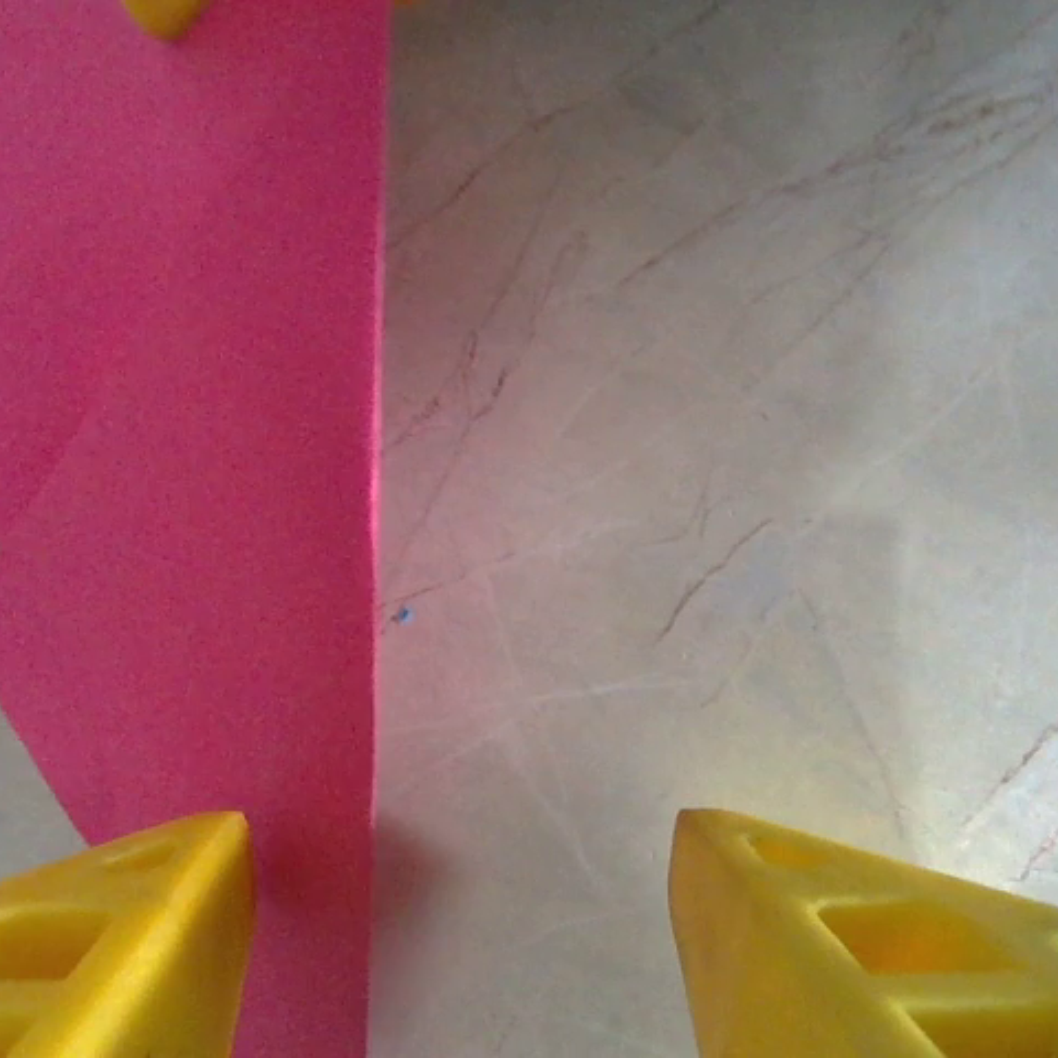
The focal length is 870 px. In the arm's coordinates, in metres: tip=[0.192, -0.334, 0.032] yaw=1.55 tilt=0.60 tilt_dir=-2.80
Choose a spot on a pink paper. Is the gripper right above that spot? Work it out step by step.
Pink paper: pixel (109, 232)
Spot straight below the gripper: (488, 827)
Offset right in the image ~ -0.052 m
Offset up in the image ~ 0.080 m
Image right, in the arm's axes = (cos(yaw), sin(yaw)) = (cos(1.55), sin(1.55)) = (0.021, 1.000)
Image up, in the arm's axes = (-sin(yaw), cos(yaw)) = (-1.000, 0.021)
Move = offset right * image right + offset up * image up = -0.052 * (0.021, 1.000) + 0.080 * (-1.000, 0.021) = (-0.081, -0.050) m
New position = tip + move = (0.192, -0.334) + (-0.081, -0.050) = (0.111, -0.384) m
Length of the move = sqrt((-0.081)**2 + (-0.050)**2) = 0.095 m
Lined up (within 0.02 m)? 0.095 >= 0.02, so no
